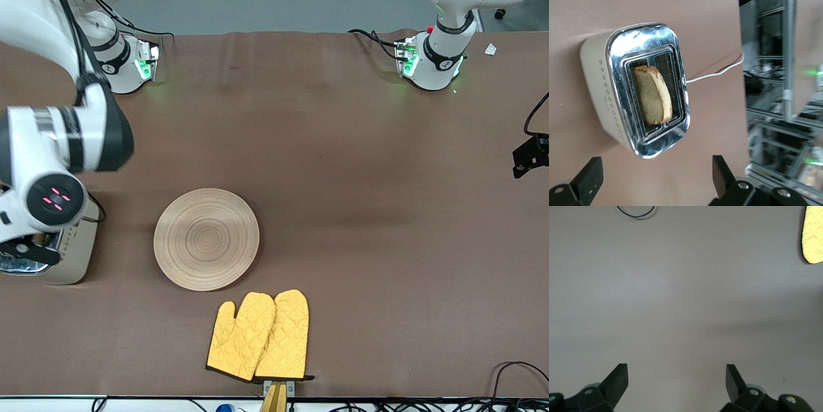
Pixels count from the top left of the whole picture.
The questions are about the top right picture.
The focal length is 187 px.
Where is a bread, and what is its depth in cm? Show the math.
Position in the image: (651, 94)
Opposite edges: (646, 65), (660, 124)
Span in the image = √((660 - 646)² + (124 - 65)²) = 61 px
Actual span ≈ 10.5 cm
Distance from the camera = focal length × actual span / span in the image = 187 × 10.5 / 61 = 32.2 cm
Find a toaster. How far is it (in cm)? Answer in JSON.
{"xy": [622, 88], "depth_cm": 30.4}
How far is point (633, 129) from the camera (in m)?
0.33
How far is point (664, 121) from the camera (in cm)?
31.9
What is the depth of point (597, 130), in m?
0.47
